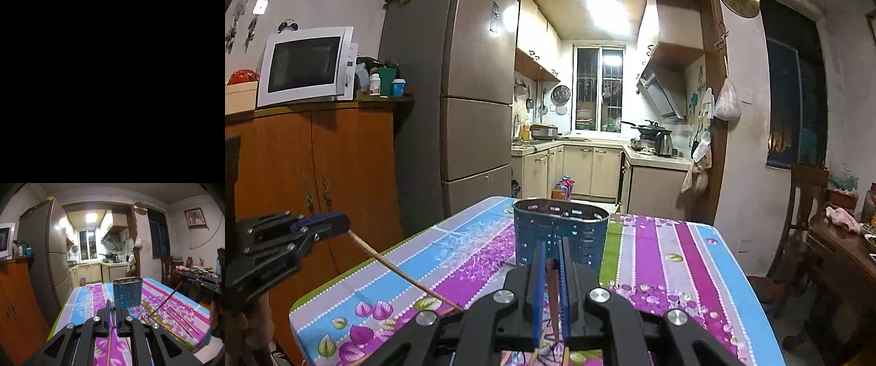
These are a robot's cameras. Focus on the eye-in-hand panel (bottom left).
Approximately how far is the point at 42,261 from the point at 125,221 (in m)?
1.848

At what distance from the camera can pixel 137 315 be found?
0.361 meters

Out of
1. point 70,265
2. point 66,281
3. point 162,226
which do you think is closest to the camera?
point 66,281

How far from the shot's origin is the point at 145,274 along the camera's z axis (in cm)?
176.4

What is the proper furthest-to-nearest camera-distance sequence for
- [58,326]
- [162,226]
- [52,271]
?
[162,226] → [52,271] → [58,326]

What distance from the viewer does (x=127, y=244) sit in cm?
196.8

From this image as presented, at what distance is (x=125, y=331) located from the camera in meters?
0.061

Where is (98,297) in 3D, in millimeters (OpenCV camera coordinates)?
(-94, 124, 564)

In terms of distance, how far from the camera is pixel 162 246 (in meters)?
1.892

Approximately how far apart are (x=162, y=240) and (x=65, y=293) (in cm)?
242.7

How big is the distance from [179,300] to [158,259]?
1.658 metres

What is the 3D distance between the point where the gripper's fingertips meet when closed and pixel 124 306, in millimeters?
307

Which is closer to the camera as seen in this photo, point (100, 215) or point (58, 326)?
point (58, 326)

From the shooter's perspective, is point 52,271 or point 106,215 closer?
point 52,271

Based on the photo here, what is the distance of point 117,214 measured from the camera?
157.7 cm

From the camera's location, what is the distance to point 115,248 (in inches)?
103.16

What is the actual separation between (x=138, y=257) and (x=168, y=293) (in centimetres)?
125.7

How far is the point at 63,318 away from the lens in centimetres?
34.7

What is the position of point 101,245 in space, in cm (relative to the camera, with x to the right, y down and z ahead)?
(-48.7, -143.7, 350.5)

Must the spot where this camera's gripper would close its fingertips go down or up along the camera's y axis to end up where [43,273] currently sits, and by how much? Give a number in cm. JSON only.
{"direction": "up", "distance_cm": 8.9}

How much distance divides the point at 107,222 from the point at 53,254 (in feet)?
5.994

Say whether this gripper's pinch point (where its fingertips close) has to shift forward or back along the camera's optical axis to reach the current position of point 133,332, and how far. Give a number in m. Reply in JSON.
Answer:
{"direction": "back", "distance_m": 0.076}

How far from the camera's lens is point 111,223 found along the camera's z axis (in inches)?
67.45

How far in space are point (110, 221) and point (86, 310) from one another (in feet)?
6.513

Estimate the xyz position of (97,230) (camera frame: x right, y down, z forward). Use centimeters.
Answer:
(-63.3, -208.2, 331.4)

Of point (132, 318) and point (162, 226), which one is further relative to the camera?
point (162, 226)

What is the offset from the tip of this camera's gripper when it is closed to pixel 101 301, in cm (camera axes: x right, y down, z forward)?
(-6.4, 10.3, 38.2)
